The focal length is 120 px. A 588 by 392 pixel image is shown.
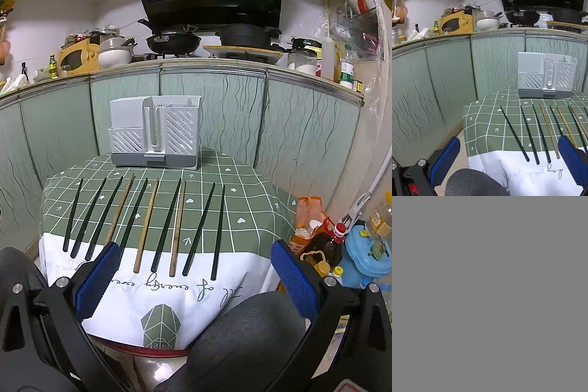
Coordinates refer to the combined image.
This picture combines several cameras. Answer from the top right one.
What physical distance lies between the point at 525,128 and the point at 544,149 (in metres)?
0.091

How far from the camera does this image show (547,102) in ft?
1.407

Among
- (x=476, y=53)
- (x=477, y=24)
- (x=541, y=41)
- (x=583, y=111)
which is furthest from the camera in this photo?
(x=476, y=53)

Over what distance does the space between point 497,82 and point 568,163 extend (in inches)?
36.56

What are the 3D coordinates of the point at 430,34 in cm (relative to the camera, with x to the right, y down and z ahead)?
(-67.3, -68.9, 105.1)

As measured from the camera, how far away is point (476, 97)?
1159 millimetres

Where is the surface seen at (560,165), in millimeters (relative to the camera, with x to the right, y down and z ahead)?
(151, 150, 197)

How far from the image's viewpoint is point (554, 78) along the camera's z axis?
41.7cm

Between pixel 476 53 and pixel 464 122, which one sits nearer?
pixel 464 122

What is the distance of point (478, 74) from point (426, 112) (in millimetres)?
558

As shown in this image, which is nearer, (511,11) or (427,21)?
(427,21)

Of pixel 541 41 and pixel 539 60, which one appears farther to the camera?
pixel 541 41

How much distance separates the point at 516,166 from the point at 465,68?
2.820 feet

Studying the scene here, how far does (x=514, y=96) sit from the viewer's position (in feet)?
1.662

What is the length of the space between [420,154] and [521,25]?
4.510 feet

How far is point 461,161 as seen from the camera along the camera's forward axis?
2.419ft

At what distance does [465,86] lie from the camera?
975mm

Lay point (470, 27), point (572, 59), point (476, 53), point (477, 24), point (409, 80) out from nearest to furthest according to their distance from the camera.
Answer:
point (572, 59), point (409, 80), point (477, 24), point (476, 53), point (470, 27)

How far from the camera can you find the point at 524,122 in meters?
0.349

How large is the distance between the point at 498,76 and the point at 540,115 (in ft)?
2.080

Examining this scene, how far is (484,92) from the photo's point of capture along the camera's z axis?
42.95 inches

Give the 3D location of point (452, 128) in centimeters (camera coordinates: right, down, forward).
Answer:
(-30.4, 23.6, 87.7)

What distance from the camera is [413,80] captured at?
0.540 meters
